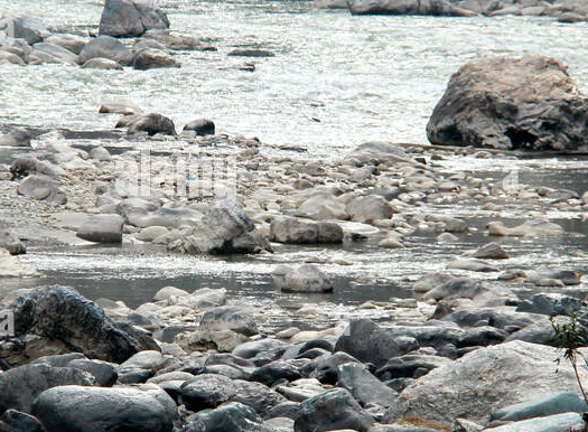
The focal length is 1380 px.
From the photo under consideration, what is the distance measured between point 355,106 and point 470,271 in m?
8.16

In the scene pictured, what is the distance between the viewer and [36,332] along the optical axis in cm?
616

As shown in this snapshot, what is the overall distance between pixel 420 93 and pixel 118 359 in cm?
1251

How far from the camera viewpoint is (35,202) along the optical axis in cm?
1038

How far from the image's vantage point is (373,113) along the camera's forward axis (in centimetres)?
1618

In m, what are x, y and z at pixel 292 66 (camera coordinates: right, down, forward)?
(-0.02, -2.27, 21.05)

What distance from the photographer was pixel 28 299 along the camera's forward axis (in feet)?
20.5

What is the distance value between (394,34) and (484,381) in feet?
73.6

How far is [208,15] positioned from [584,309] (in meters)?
24.7

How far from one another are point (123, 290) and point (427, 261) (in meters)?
2.13

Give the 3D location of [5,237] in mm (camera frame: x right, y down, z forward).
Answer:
(-1897, 143, 8940)

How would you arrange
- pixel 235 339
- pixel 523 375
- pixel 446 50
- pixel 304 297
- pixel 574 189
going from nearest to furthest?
pixel 523 375 → pixel 235 339 → pixel 304 297 → pixel 574 189 → pixel 446 50

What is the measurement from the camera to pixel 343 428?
16.2 ft

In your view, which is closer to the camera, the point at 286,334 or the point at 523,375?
the point at 523,375

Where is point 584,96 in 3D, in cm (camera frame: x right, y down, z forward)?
(299, -123, 1459)

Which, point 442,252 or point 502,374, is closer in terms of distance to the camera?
point 502,374

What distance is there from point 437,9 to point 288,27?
19.3ft

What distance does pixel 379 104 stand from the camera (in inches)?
669

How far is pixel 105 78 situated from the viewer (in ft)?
62.8

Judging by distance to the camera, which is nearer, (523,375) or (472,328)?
(523,375)

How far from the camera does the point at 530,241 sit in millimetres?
9729

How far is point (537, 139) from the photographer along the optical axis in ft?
46.0

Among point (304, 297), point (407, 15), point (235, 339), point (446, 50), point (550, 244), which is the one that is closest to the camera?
point (235, 339)
